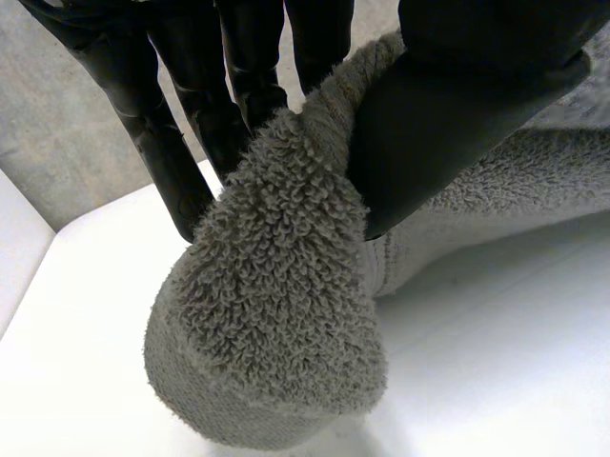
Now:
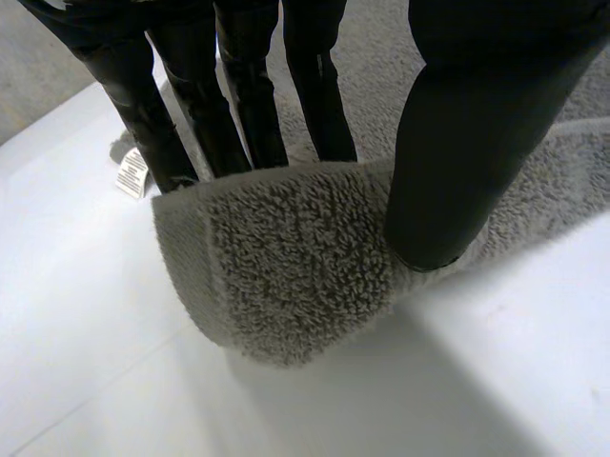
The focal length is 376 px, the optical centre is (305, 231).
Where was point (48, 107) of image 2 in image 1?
[124, 191]
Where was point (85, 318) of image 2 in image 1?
[120, 415]
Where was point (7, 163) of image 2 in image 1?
[78, 236]
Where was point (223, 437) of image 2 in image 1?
out of view
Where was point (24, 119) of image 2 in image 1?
[102, 199]
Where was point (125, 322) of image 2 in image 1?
[156, 429]
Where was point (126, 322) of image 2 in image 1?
[157, 429]
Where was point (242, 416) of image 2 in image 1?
out of view
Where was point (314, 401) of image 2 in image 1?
out of view
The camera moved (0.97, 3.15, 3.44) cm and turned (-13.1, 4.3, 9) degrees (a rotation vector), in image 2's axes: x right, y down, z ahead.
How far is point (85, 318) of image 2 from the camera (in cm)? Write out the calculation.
Match in image 1: (120, 415)
Lens distortion: small
Without the rotation = (120, 415) rotated by (13.1, -4.3, -9) degrees = (125, 349)
Shift in x = 125 - 85 = 40 px
Pixels from centre = 125 - 305 = -180 px
Depth = (focal length * move right - pixels from centre * move ahead) / shift = (376 * 0.97 - (-180) * 3.44) / 40 = (364.72 - (-619.2)) / 40 = 983.92 / 40 = 24.6 cm
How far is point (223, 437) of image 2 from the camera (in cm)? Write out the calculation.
Match in image 1: out of view, so can't triangulate
Depth by eye ~ 15.6 cm
